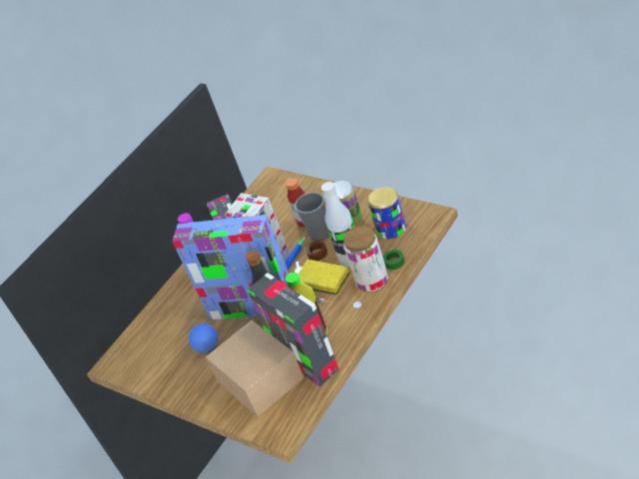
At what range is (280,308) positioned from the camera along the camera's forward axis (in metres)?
2.031

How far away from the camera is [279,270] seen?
222.9 centimetres

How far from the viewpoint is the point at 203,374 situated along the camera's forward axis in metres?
2.247

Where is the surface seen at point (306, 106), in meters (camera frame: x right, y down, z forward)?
(-0.057, -0.568, 4.265)

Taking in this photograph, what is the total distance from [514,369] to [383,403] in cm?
40.6

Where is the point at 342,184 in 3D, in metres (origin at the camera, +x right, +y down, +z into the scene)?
(0.057, -0.134, 2.413)

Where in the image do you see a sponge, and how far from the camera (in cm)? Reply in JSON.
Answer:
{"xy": [323, 276], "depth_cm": 234.1}

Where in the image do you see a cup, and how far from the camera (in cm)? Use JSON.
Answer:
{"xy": [313, 215], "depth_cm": 239.7}

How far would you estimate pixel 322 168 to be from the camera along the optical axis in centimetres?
393.1

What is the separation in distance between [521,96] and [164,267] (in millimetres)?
1871

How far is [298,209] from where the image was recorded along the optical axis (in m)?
2.431

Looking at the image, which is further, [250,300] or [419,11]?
[419,11]

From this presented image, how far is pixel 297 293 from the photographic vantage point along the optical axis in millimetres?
2050

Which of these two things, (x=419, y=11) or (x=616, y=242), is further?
(x=419, y=11)

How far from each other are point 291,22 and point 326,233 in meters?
2.560

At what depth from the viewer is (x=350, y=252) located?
2.224 meters

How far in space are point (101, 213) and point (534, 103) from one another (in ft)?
6.733

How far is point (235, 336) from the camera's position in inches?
85.79

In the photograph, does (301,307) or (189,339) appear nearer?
(301,307)
